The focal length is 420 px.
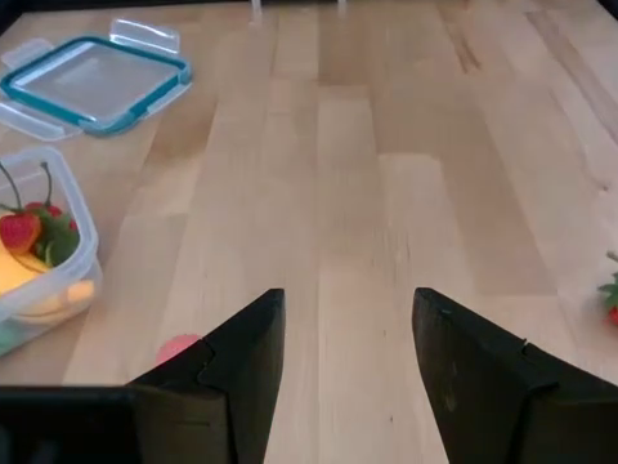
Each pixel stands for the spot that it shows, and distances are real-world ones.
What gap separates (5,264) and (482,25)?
1.627 ft

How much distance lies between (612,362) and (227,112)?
1.102 ft

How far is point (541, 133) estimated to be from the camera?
339 millimetres

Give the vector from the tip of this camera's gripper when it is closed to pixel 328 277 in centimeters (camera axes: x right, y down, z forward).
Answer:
(0.1, 0.8, 15.1)

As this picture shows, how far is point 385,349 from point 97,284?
0.577 ft

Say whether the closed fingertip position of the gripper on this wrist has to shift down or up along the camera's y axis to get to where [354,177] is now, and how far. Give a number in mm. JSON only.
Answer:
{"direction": "up", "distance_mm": 62}

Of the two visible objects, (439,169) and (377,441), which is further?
(439,169)

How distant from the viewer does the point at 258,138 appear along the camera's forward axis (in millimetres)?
353

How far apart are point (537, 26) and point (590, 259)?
32.0 cm

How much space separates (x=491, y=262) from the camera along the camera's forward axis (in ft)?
0.857

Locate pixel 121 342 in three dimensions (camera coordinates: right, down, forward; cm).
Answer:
(-10.8, 6.3, 23.9)

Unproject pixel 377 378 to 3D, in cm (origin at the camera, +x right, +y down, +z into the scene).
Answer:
(3.6, 7.7, 21.9)

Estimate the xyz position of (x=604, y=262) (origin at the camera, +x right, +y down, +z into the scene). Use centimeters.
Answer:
(18.5, 1.9, 25.7)

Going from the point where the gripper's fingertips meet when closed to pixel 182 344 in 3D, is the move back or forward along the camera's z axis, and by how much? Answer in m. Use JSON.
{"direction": "forward", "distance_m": 0.102}

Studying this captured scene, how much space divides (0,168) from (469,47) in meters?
0.429

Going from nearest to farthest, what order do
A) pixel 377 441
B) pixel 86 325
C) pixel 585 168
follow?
1. pixel 377 441
2. pixel 86 325
3. pixel 585 168

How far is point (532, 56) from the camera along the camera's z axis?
0.415 m

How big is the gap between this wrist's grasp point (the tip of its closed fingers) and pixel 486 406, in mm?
45

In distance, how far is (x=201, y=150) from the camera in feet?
1.137

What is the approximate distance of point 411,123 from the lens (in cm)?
35.5

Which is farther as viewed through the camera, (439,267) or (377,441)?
(439,267)

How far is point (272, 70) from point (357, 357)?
31.0 centimetres

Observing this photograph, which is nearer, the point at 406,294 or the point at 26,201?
the point at 406,294

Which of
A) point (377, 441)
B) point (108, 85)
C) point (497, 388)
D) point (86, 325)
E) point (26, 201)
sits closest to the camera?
point (497, 388)

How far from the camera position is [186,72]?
0.403 m

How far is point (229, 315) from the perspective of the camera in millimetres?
247

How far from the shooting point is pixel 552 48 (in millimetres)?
422
